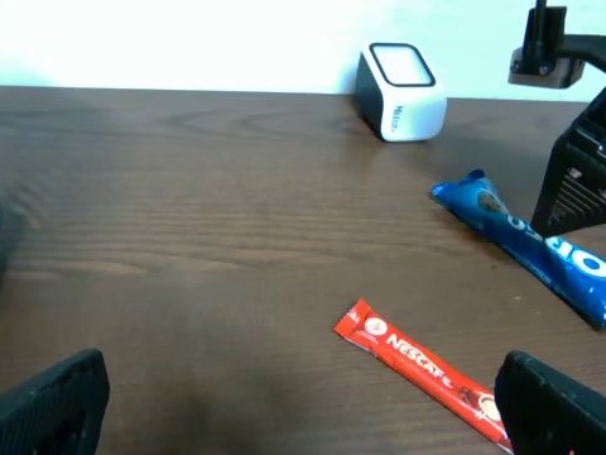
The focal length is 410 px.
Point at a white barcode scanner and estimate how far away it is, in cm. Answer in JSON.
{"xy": [402, 100], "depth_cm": 48.1}
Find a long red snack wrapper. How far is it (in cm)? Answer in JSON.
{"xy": [362, 327], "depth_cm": 28.3}
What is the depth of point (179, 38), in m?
0.537
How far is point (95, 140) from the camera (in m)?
0.448
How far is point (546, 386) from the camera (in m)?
0.077
